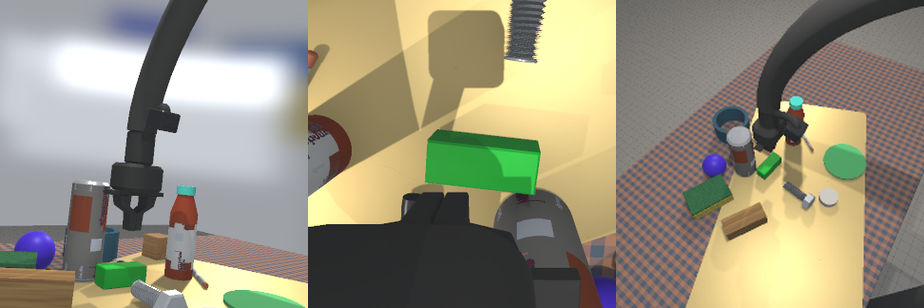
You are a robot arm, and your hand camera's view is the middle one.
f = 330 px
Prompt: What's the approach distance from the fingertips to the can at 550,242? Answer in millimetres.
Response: 10

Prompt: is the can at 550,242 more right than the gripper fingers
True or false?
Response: true

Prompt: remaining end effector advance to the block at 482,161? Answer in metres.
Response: 0.046

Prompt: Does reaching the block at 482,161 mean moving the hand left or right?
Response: right

